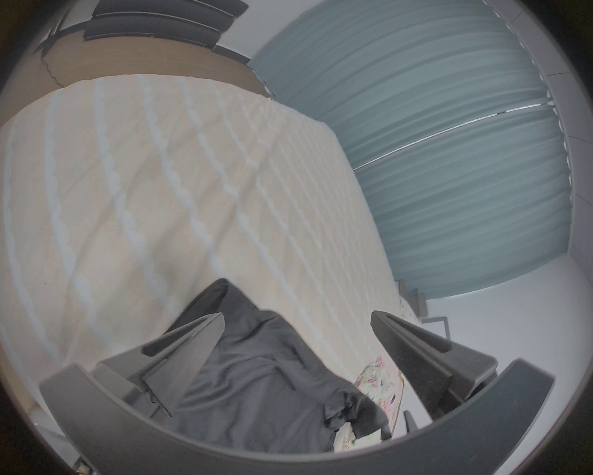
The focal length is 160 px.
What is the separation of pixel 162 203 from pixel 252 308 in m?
0.173

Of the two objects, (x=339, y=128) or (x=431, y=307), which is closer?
(x=339, y=128)

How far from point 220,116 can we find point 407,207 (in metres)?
1.516

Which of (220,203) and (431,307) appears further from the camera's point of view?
(431,307)

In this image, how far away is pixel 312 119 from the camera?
0.713 meters

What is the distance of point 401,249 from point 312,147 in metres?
1.402

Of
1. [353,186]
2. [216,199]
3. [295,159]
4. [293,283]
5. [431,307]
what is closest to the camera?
[216,199]

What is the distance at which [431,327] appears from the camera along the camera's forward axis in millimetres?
1152

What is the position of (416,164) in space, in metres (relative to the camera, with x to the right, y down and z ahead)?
(0.989, -0.596, 1.047)

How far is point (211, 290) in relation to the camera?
167mm

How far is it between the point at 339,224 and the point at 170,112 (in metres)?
0.527

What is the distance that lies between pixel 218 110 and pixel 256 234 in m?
0.264

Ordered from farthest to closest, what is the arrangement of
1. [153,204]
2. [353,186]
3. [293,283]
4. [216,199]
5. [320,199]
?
1. [353,186]
2. [320,199]
3. [293,283]
4. [216,199]
5. [153,204]

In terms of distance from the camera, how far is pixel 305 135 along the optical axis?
0.552 meters

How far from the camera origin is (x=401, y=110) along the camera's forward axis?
0.907 metres

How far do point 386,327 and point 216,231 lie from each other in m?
0.208

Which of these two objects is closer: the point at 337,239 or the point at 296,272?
the point at 296,272

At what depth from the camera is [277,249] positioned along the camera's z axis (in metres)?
0.281

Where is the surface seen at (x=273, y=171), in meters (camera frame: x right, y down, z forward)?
(-0.048, -0.142, 0.332)

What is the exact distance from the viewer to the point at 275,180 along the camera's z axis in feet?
1.082

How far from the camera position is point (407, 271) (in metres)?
1.512

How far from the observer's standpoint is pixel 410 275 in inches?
59.82

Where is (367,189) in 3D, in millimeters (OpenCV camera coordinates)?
(648, -431, 1347)
